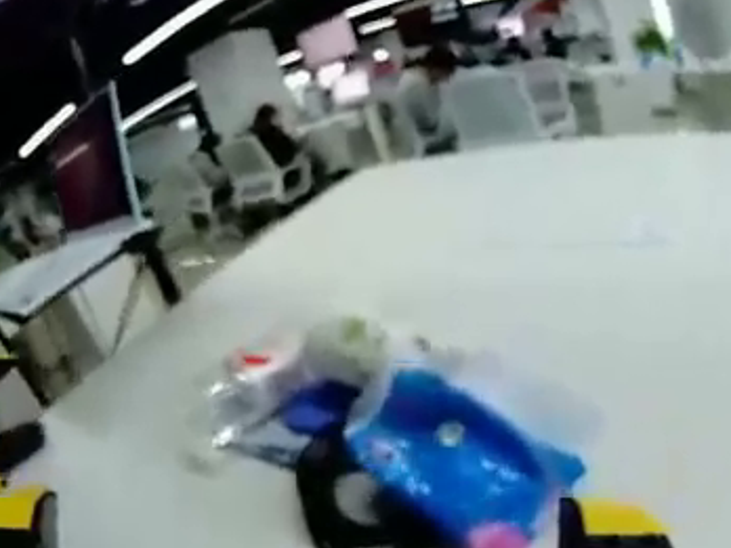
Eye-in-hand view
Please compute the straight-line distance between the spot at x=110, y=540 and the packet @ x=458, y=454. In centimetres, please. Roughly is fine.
about 28 cm

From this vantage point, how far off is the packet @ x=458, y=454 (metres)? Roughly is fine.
about 0.24 m

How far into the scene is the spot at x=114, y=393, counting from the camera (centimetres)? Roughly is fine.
about 48 cm

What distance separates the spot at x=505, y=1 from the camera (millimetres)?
about 4916 mm

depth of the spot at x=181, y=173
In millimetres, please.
about 4008 mm

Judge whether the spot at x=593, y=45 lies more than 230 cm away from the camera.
yes

